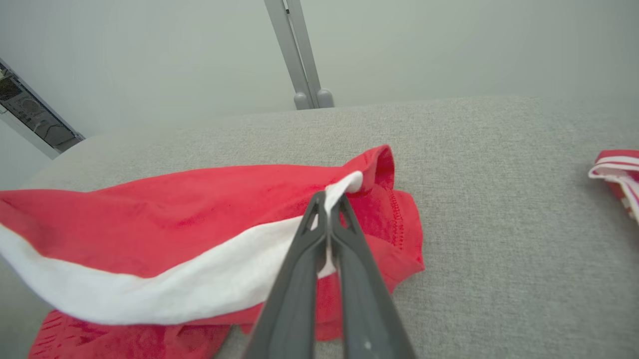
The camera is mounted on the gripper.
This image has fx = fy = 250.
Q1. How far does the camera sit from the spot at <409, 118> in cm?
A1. 27.9

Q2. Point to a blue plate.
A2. Not in frame.

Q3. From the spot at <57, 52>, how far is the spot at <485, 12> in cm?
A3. 117.0

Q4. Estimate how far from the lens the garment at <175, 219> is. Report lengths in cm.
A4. 15.8

